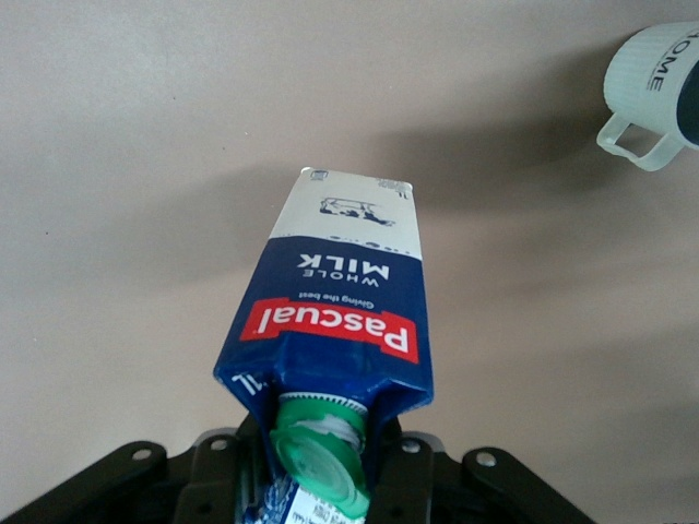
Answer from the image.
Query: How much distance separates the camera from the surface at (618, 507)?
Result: 695 mm
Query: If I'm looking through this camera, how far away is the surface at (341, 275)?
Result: 154 mm
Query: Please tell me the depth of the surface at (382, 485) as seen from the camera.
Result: 91 mm
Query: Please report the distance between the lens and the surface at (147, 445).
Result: 112 mm
